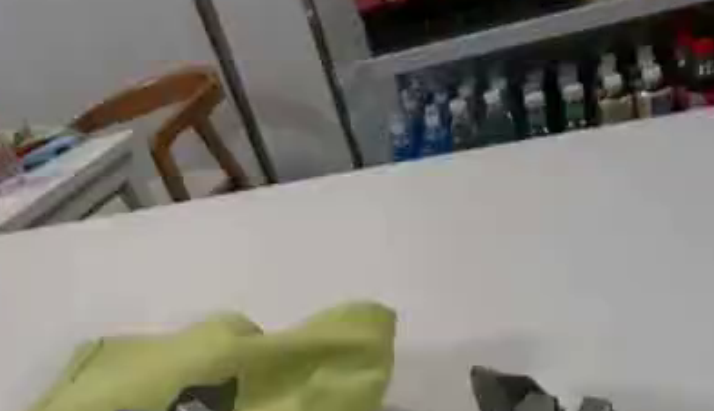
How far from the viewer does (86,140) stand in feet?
3.928

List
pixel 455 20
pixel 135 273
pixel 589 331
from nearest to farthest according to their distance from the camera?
pixel 589 331
pixel 135 273
pixel 455 20

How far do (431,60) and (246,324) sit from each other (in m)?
0.948

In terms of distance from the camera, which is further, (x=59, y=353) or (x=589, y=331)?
(x=59, y=353)

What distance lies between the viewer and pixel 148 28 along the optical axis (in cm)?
209.7

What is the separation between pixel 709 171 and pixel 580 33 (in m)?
1.065

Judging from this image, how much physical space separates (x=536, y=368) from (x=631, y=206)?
0.154m

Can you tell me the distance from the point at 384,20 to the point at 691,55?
1.923 ft

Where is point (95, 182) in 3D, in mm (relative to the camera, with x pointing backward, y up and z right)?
(-1050, 39, -459)

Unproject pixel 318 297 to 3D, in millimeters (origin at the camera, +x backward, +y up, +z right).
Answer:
(-409, -63, -26)

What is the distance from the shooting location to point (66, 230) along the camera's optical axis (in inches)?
28.59

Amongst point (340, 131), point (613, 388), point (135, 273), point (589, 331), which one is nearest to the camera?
point (613, 388)

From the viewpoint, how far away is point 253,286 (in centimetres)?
45.1

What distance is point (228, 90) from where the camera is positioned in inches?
83.43

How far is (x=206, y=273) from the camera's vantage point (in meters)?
0.495

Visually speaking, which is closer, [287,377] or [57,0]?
[287,377]

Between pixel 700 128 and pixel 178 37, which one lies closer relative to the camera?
pixel 700 128

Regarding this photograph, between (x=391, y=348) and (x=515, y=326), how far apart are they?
0.223ft

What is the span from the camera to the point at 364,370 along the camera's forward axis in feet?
1.033

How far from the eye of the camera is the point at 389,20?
1283 millimetres

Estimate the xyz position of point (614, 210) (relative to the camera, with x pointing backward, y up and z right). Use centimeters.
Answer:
(-39.4, -0.4, 16.7)

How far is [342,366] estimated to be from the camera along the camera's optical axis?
31.8 cm

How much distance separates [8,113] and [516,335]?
271.4 centimetres
